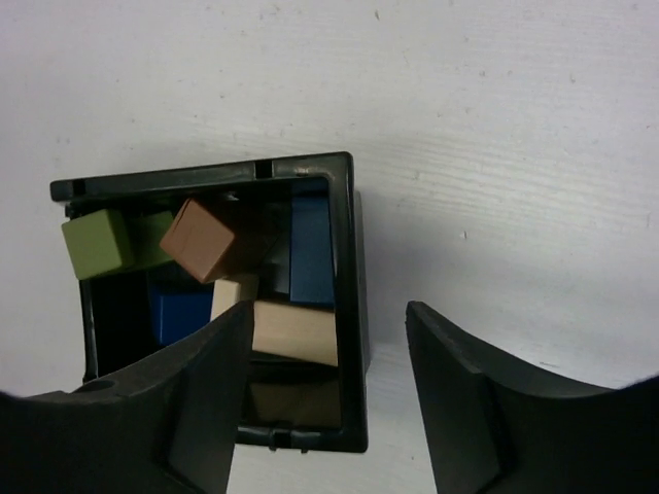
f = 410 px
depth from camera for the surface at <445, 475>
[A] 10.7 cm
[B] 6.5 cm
A
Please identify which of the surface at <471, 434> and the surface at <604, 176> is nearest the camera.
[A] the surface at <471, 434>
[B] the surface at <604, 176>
A
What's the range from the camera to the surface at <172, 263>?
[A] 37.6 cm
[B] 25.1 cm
B
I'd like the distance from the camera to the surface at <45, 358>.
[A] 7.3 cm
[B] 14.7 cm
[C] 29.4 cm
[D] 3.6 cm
C
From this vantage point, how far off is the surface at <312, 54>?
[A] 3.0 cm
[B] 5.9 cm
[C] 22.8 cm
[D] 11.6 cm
C
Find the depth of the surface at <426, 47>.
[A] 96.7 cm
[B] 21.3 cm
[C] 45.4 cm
B
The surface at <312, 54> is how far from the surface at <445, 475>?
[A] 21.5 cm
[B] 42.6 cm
A
